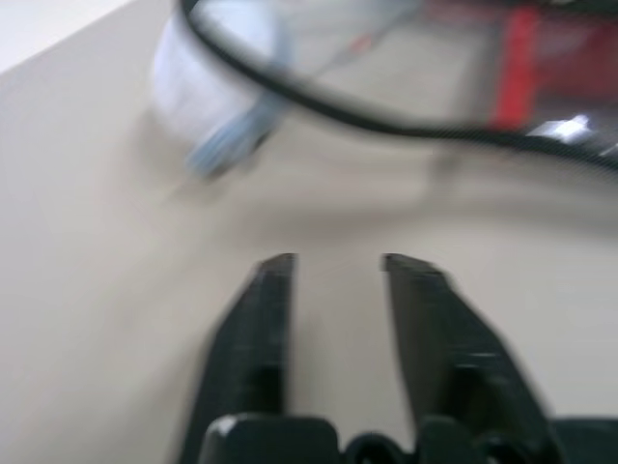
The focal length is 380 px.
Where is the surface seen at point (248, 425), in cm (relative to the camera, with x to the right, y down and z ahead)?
(-0.9, 2.8, 5.6)

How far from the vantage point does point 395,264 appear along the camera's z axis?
97mm

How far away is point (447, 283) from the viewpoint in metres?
0.08

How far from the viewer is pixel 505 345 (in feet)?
0.24

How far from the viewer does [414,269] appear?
0.287ft

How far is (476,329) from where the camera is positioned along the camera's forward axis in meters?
0.07

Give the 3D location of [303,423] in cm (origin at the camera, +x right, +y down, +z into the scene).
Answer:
(-0.1, 2.9, 5.7)

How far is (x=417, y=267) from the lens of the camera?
89 mm

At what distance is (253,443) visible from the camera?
5.3cm

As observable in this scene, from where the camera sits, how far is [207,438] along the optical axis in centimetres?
6.0

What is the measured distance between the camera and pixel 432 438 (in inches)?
2.36
